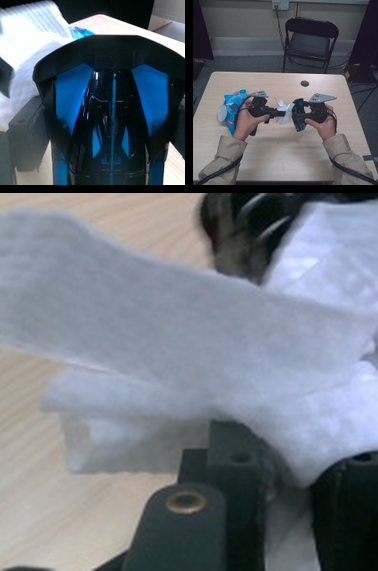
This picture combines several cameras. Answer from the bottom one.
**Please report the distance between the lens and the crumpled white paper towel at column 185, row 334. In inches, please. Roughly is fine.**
4in

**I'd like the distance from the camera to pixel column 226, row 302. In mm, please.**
87mm

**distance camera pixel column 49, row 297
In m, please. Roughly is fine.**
0.09m

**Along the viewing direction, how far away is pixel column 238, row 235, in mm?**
135mm

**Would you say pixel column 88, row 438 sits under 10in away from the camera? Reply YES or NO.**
YES

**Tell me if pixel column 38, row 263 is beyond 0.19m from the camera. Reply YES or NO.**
NO

